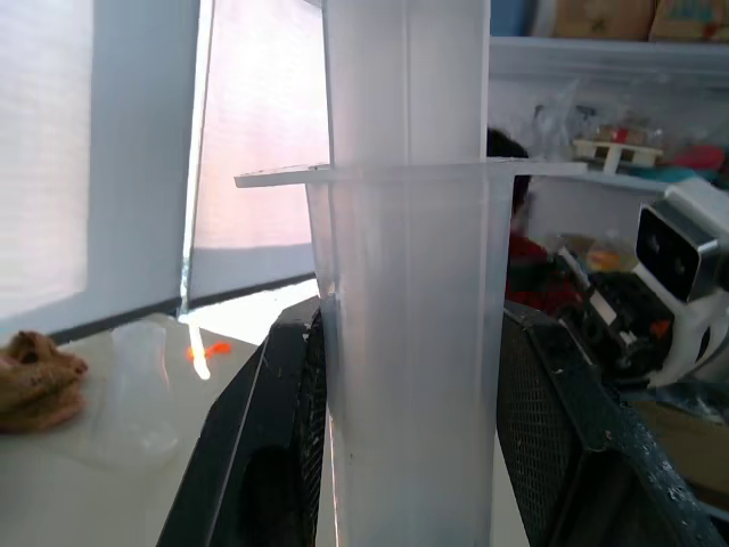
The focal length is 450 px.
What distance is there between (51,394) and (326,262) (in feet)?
1.848

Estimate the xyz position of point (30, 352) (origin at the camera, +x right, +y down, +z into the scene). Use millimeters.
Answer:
(-430, 99, 571)

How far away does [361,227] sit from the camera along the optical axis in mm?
78

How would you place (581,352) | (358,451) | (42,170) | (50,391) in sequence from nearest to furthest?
(581,352) < (358,451) < (50,391) < (42,170)

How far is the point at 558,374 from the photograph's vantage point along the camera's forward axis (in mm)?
66

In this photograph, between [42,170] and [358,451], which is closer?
[358,451]

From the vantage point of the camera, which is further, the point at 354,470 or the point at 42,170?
the point at 42,170

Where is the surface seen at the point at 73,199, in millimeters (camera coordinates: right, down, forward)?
(-548, -144, 838)

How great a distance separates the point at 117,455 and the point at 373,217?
0.488m

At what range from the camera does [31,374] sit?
0.502m

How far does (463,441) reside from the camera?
8.9 centimetres

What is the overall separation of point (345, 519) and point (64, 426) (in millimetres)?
520

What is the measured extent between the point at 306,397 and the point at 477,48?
0.209 ft

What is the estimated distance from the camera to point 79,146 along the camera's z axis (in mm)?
824

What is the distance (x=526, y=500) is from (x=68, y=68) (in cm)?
97.6

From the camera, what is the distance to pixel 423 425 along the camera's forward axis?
0.288 ft

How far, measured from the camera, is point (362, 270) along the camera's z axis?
0.262 ft

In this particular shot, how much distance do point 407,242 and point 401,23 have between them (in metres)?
0.036

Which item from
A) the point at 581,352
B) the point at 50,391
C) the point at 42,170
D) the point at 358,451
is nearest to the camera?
the point at 581,352

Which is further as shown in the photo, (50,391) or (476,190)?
(50,391)

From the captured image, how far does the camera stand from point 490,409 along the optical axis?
88mm

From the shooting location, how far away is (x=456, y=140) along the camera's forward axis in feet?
0.252

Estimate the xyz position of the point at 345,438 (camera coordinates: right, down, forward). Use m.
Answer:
(-0.004, 0.034, 0.093)
